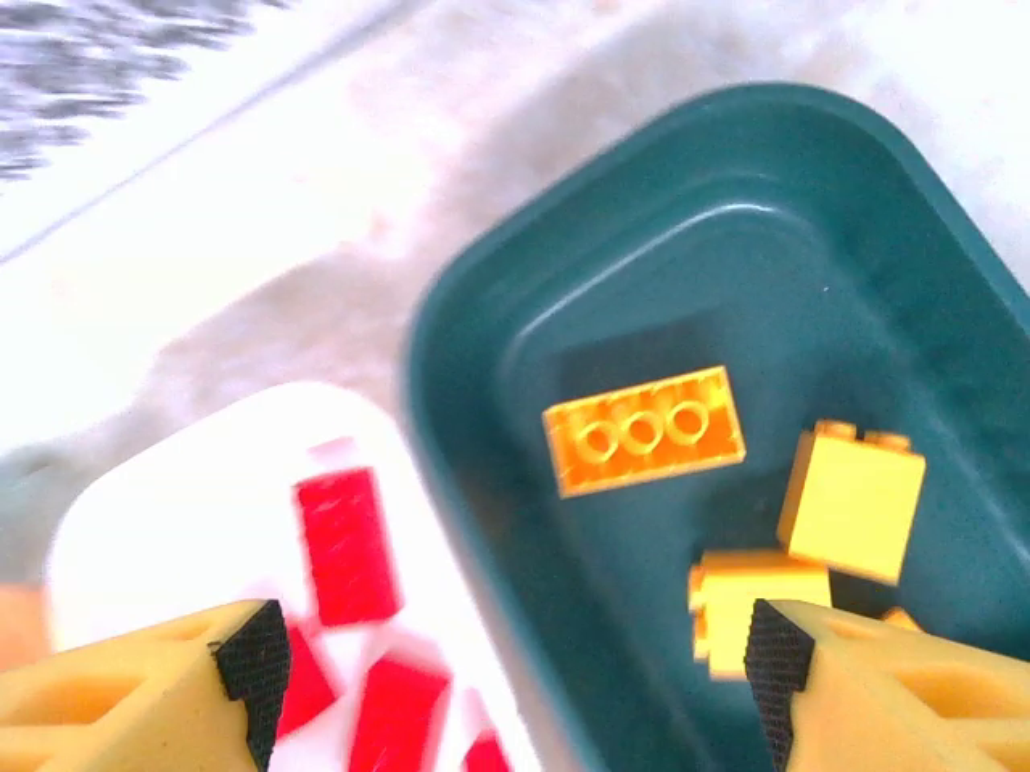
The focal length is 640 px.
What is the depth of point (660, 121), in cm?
18.5
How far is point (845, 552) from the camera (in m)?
0.196
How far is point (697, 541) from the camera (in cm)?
23.8
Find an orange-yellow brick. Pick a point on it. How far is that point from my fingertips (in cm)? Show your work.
Where the fingertips would meet: pixel (519, 631), depth: about 9.3 cm
Orange-yellow brick: pixel (853, 489), depth: about 19.6 cm
Forward = object depth - fingertip depth = 19.6 - 9.3 = 10.3 cm
Right of the fingertips: about 10.5 cm
Down from the fingertips: about -0.5 cm
Distance = sqrt(forward^2 + right^2 + down^2) = sqrt(10.3^2 + 10.5^2 + (-0.5)^2) = 14.7 cm
